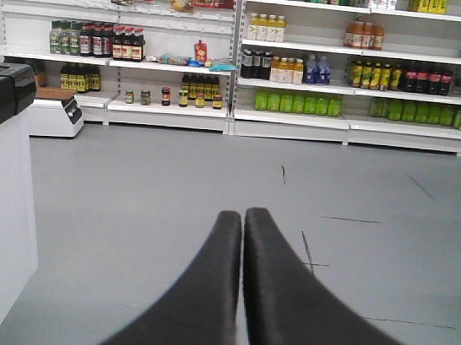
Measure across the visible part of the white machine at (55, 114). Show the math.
Actual span ≈ 32.0 cm
Edge pixels: (55, 89), (55, 136)
Apparent span = 136 - 89 = 47 px
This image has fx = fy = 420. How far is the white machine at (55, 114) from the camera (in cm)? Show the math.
Depth = focal length × actual span / apparent span = 420 × 32.0 / 47 = 286.0 cm
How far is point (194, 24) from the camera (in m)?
3.25
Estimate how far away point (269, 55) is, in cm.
313.0
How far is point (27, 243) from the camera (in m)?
0.96
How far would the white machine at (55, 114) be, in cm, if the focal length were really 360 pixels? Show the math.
Depth = focal length × actual span / apparent span = 360 × 32.0 / 47 = 245.1 cm
